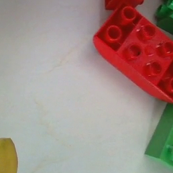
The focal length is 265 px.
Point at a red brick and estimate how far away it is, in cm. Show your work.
Position in the image: (146, 52)
Edges: (127, 77), (164, 33)
Span in pixels = √((164 - 127)² + (77 - 33)²) = 57 px
Physical span ≈ 3.6 cm
Depth = focal length × physical span / span in pixels = 265 × 3.6 / 57 = 16.7 cm
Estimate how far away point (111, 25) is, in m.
0.156
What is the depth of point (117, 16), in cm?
15.8
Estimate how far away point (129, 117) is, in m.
0.167
